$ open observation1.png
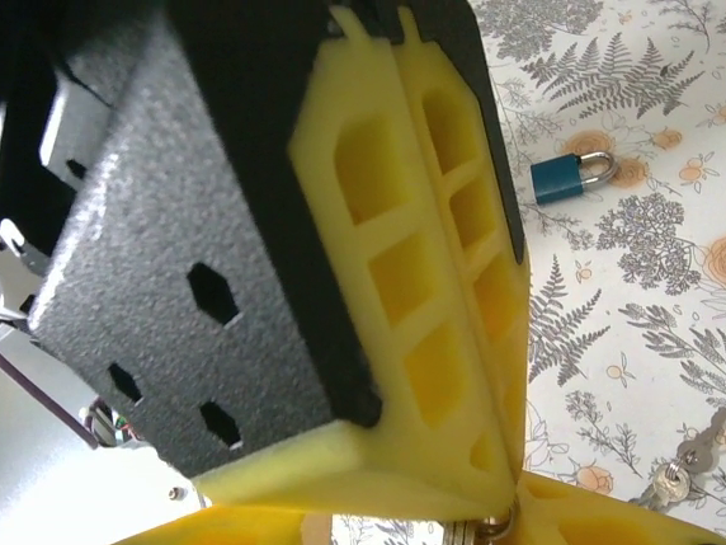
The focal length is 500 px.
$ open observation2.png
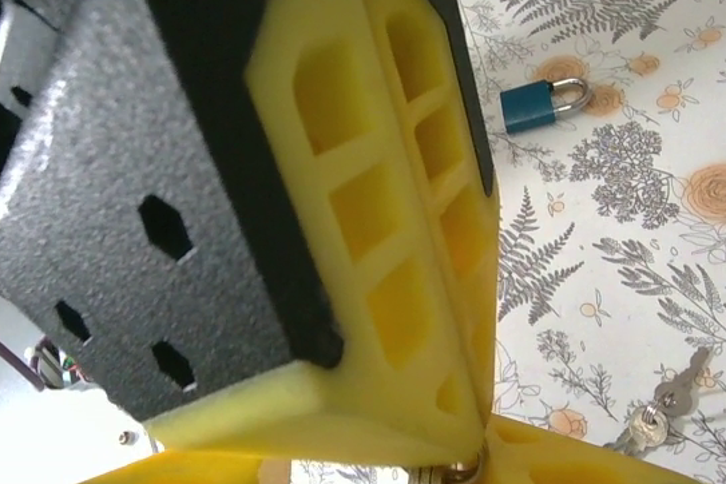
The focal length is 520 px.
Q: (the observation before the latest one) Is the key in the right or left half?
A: right
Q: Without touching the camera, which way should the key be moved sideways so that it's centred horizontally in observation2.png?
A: left
